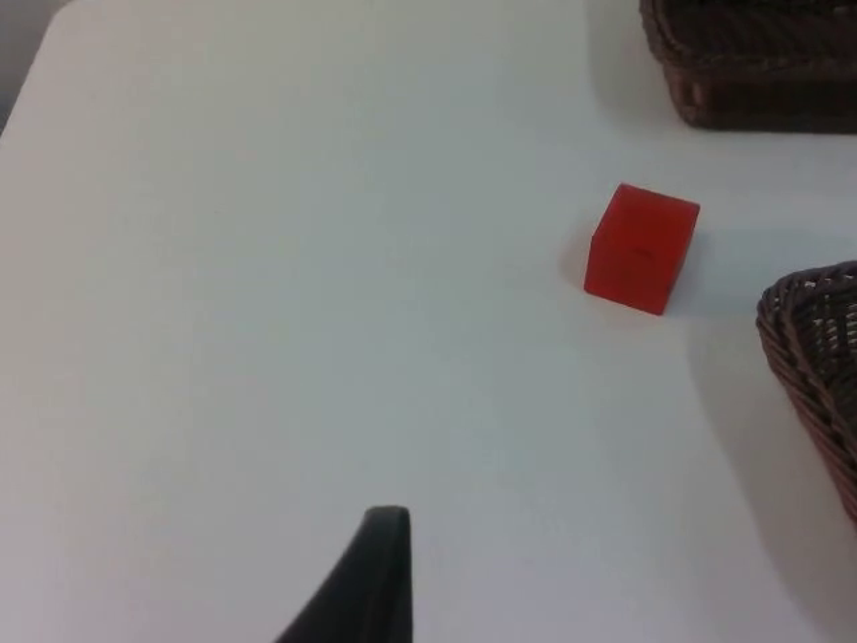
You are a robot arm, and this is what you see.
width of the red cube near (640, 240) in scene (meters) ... 0.05
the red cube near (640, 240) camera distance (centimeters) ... 46
